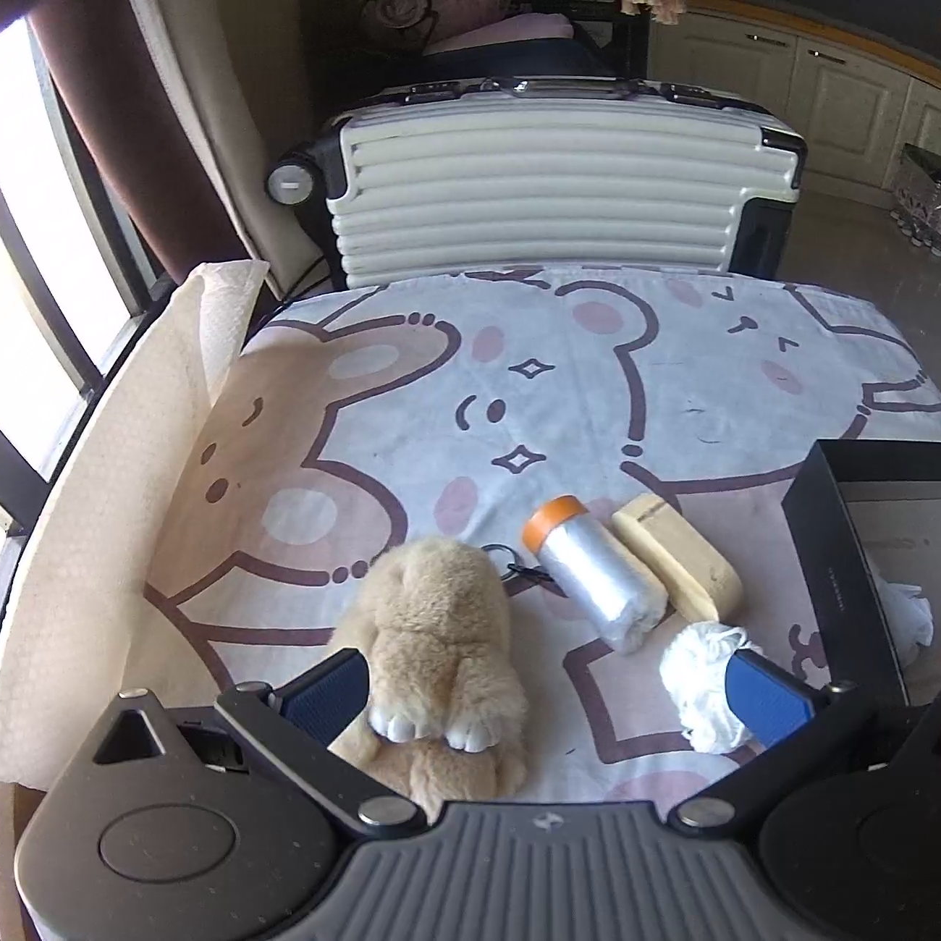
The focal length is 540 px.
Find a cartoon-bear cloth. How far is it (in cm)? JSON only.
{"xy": [404, 406], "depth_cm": 42.7}
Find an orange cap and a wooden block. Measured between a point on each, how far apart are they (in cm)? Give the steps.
Orange cap: pixel (554, 522), depth ≈ 31.6 cm
Wooden block: pixel (679, 562), depth ≈ 29.7 cm
Difference across the image ≈ 7.3 cm
Depth difference = 31.6 - 29.7 = 1.9 cm
Straight-line distance = sqrt(difference across the image^2 + depth difference^2) = sqrt(7.3^2 + 1.9^2) = 7.5 cm
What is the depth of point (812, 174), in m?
1.11
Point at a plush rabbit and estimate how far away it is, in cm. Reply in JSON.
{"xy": [433, 638], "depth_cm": 24.5}
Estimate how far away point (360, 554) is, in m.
0.35
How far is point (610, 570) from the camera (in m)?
0.30
